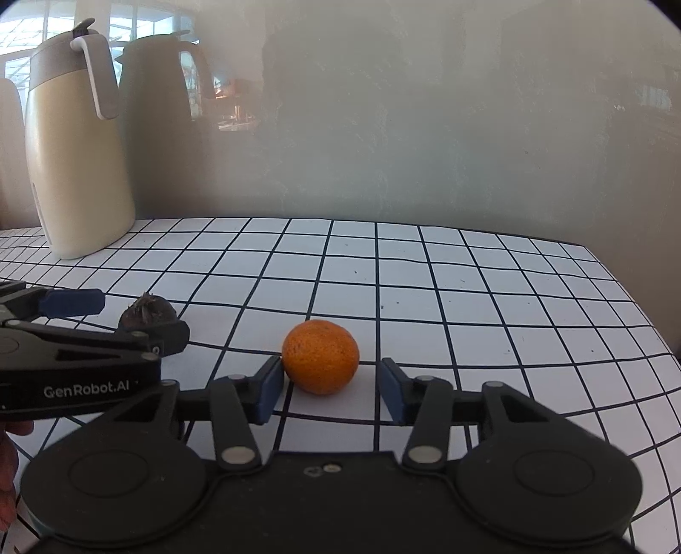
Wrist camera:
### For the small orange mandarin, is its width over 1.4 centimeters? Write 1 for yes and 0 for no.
1

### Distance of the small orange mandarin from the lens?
13.4 centimeters

